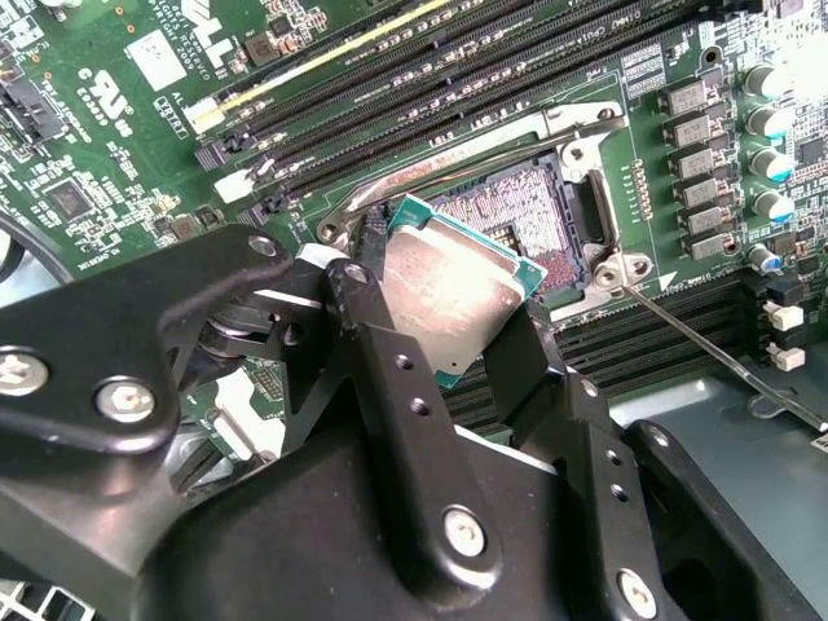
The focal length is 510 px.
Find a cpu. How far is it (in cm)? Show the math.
Pixel: (453, 289)
Endpoints: (384, 265), (498, 329)
Apparent span = √((498 − 384)² + (329 − 265)²) = 131 px
Physical span ≈ 3.6 cm
Depth = focal length × physical span / apparent span = 510 × 3.6 / 131 = 14.0 cm
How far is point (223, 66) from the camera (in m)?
0.146
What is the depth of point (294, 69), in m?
0.126
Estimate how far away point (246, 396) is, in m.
0.152
